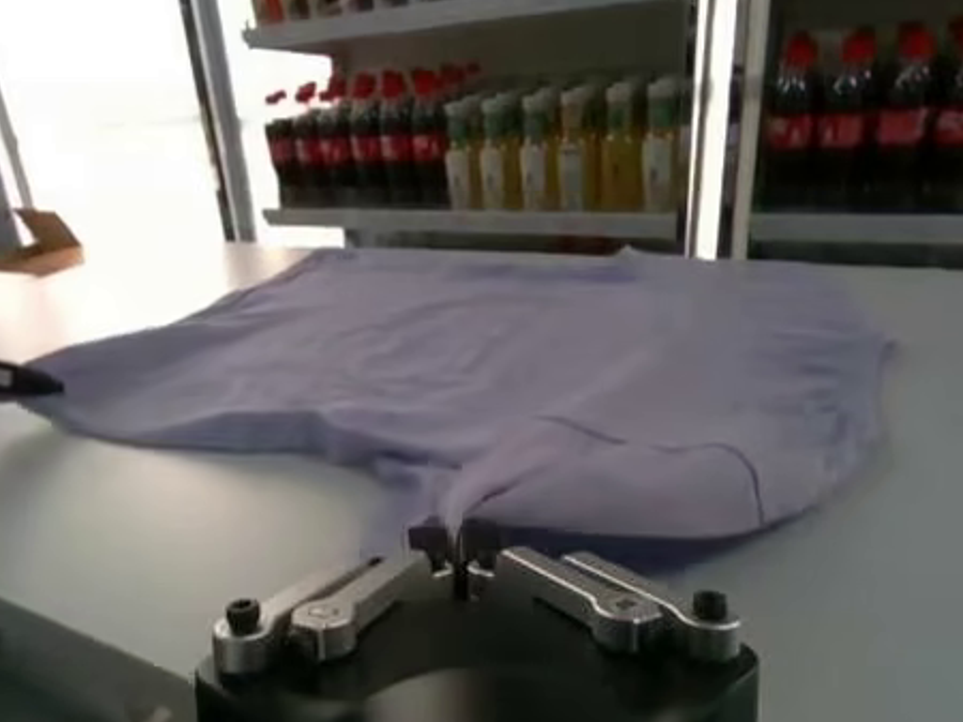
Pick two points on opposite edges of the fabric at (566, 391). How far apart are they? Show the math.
Physical span ≈ 54.6 cm
Edges: (44, 359), (875, 410)
Span in the image = sqrt((875 - 44)^2 + (410 - 359)^2) = 833 px
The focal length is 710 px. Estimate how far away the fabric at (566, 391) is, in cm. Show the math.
Depth = focal length * physical span / span in the image = 710 * 54.6 / 833 = 46.5 cm
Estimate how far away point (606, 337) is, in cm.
51.9
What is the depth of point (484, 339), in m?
0.539
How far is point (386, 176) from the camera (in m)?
1.394
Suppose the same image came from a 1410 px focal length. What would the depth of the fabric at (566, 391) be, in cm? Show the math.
Depth = focal length * physical span / span in the image = 1410 * 54.6 / 833 = 92.4 cm
